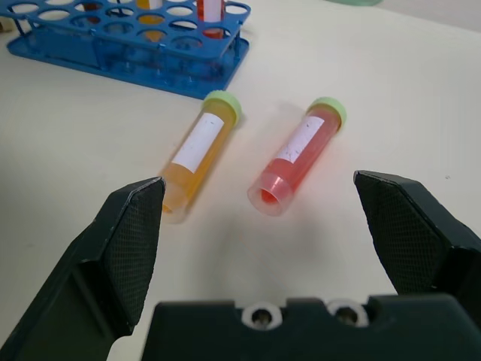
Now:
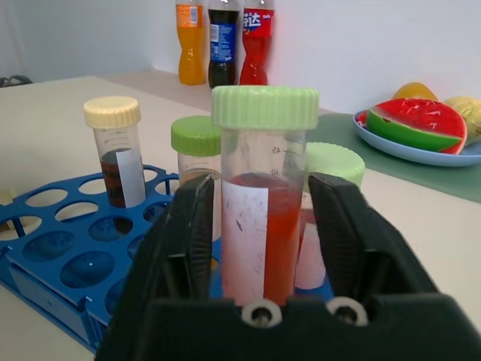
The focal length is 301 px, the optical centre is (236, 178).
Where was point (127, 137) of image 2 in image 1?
out of view
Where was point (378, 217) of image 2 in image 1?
on the gripper
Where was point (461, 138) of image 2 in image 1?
out of view
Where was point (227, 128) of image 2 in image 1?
out of view
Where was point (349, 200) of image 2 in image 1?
on the gripper
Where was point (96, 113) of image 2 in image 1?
out of view
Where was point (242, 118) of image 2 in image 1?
out of view
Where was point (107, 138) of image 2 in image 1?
out of view
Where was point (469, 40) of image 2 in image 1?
out of view
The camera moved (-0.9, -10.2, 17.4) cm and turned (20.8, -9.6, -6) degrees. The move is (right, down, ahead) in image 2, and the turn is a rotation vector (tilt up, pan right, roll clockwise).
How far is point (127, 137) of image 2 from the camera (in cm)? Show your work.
Match in image 1: out of view, so can't triangulate
Depth ≈ 20.2 cm
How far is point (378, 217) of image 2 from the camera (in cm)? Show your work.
Match in image 1: it moves with the camera, so can't triangulate
Depth ≈ 7.4 cm
